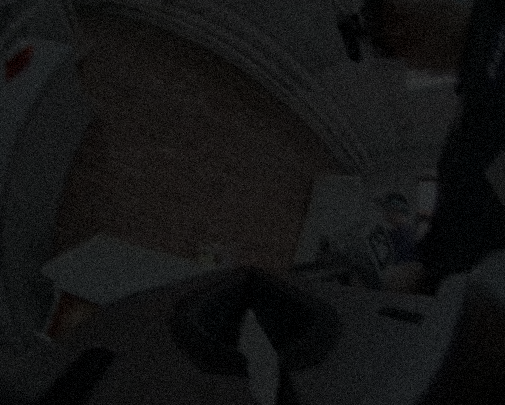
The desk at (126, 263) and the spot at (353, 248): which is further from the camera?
The desk at (126, 263).

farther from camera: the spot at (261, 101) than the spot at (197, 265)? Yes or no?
Yes.

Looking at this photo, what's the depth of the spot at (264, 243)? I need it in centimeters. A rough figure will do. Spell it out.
One hundred forty centimetres.

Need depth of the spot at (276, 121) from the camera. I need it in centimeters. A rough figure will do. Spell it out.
One hundred forty centimetres.

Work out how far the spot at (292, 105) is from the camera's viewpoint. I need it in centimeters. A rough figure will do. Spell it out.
One hundred forty-seven centimetres.

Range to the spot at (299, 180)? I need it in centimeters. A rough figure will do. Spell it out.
One hundred sixty-two centimetres.

